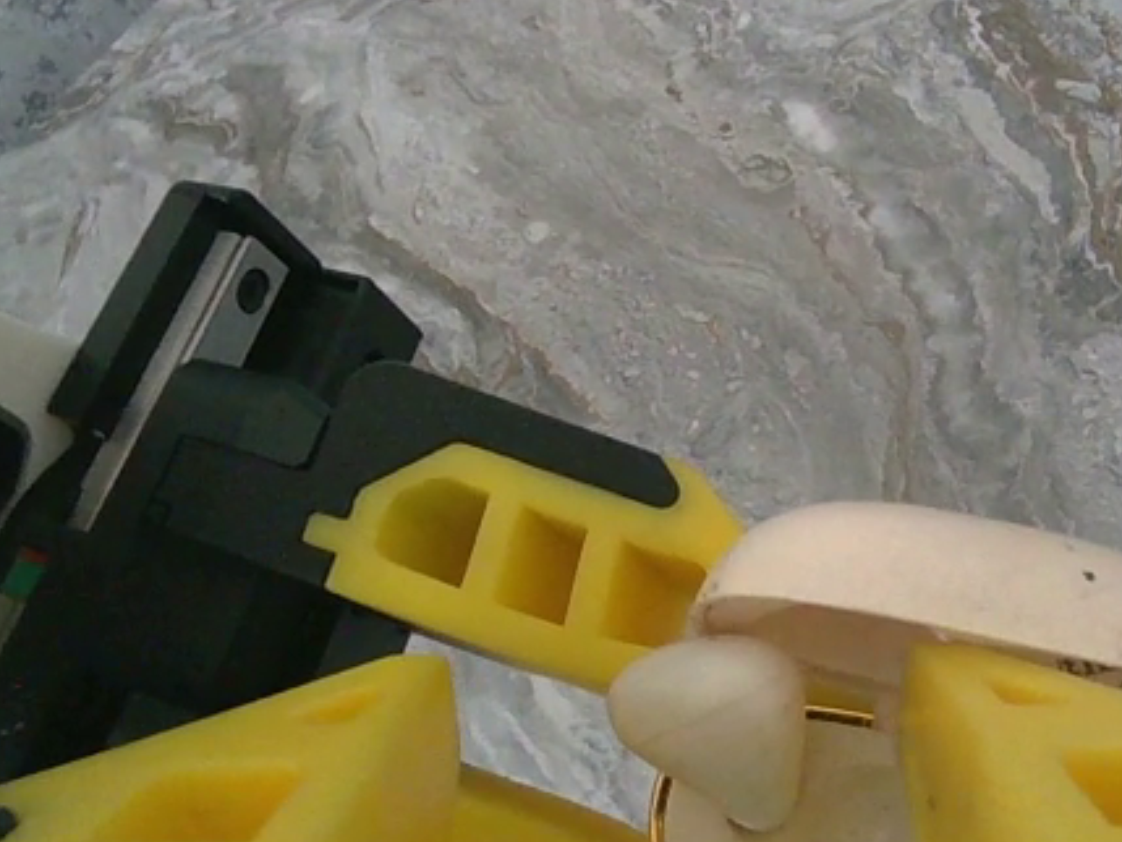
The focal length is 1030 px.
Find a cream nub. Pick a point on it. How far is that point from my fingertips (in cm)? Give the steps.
Where the fingertips would meet: pixel (679, 699), depth: about 9.3 cm
Cream nub: pixel (717, 709), depth: about 8.7 cm
Forward = object depth - fingertip depth = 8.7 - 9.3 = -0.6 cm
Right of the fingertips: about 0.3 cm
Down from the fingertips: about -0.1 cm
Straight-line distance = sqrt(forward^2 + right^2 + down^2) = sqrt((-0.6)^2 + 0.3^2 + (-0.1)^2) = 0.7 cm
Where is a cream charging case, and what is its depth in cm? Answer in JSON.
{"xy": [1005, 587], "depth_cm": 8.6}
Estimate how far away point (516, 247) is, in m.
0.41
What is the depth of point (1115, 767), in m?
0.07
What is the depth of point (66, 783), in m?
0.07
